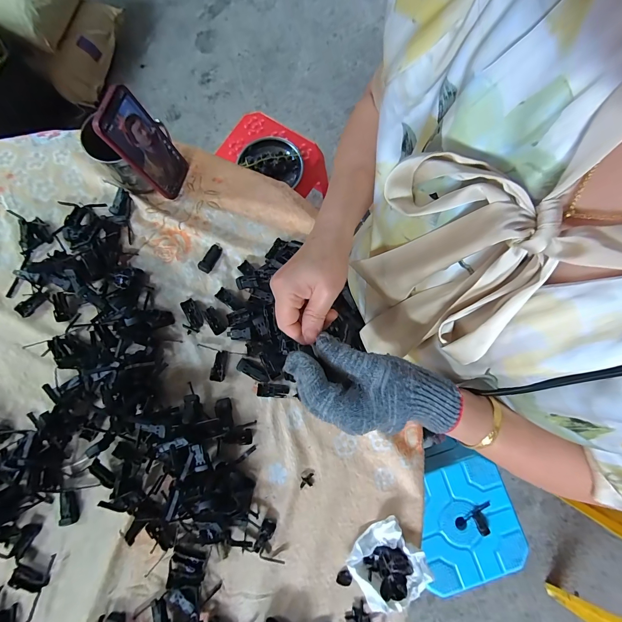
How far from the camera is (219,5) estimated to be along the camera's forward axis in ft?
5.401

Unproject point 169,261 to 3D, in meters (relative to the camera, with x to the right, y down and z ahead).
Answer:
(-0.240, -0.084, 0.526)

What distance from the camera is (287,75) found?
156.9 cm

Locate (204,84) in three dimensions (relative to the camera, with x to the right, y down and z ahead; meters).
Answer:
(-0.535, -1.142, 1.567)

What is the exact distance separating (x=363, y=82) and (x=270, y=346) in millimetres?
1657

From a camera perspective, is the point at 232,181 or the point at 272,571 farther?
the point at 232,181

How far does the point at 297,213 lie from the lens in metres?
0.539

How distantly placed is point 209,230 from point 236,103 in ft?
4.440

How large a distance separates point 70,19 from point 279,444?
81.97 inches

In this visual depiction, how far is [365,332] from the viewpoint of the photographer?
16.06 inches

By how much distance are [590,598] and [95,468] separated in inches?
68.97

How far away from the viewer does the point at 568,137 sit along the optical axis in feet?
0.536

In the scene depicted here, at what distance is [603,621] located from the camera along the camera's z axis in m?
0.980

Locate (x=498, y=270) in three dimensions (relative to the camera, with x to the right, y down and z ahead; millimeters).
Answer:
(119, -26, 197)

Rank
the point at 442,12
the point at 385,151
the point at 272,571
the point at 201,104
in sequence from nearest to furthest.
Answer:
the point at 442,12 < the point at 385,151 < the point at 272,571 < the point at 201,104

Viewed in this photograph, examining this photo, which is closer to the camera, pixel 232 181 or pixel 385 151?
pixel 385 151

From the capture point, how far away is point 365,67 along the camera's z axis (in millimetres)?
1559

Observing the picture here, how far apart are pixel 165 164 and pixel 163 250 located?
0.139m

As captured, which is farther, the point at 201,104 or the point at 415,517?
the point at 201,104

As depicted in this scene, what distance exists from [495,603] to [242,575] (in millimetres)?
1341

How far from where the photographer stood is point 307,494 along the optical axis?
0.466m

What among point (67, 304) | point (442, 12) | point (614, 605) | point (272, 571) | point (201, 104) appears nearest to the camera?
point (442, 12)

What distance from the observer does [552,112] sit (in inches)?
6.60
